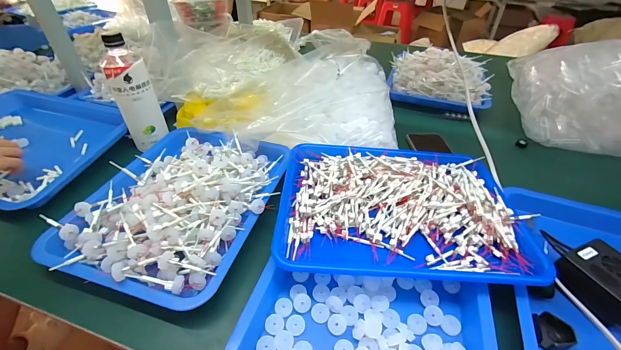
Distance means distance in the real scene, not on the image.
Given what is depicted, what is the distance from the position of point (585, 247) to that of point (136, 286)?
0.563m

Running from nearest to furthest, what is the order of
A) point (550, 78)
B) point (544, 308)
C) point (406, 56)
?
1. point (544, 308)
2. point (550, 78)
3. point (406, 56)

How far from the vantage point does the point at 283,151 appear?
0.537 meters

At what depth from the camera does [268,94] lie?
0.588 meters

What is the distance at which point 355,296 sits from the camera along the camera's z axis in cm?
34.8

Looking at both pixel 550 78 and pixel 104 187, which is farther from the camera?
pixel 550 78

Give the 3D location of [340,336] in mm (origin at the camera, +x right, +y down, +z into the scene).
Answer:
(34, 181, 320)

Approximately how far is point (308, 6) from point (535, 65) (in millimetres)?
2082

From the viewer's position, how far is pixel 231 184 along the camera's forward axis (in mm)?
425

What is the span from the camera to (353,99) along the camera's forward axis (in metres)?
0.556

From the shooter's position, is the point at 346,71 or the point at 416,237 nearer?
the point at 416,237

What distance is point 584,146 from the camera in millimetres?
605

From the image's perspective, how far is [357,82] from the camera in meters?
0.581

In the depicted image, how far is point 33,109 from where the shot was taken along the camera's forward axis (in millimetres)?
645

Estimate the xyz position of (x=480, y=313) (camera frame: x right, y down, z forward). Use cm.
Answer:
(19.0, 15.5, 31.8)

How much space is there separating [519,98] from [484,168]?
36.7 centimetres

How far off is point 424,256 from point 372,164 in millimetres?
165

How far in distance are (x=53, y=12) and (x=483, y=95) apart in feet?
3.370

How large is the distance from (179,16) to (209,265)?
0.855 m

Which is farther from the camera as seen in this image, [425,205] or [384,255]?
[425,205]

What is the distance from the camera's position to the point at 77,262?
366 millimetres

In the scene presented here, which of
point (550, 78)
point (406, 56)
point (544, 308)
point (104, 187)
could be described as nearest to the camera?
point (544, 308)

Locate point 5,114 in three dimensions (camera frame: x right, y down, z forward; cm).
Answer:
(-68.3, -13.5, 63.7)
